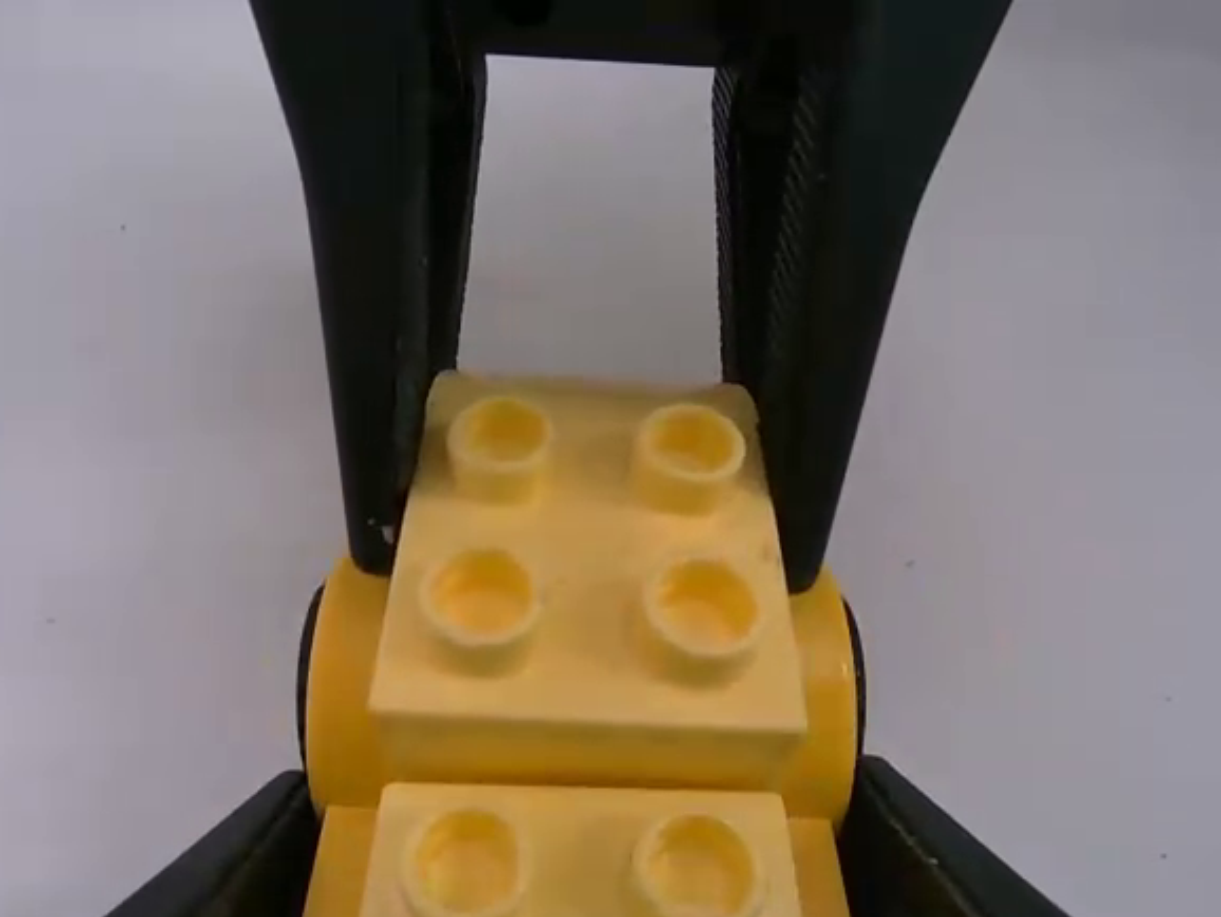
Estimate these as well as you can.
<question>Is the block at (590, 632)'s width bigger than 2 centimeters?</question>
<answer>Yes</answer>
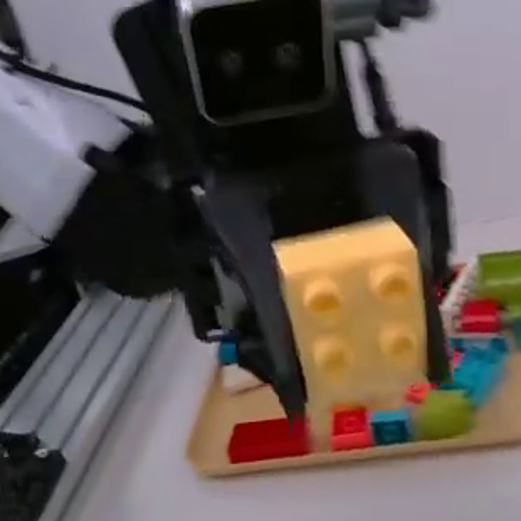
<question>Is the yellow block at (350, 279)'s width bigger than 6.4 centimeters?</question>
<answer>No</answer>
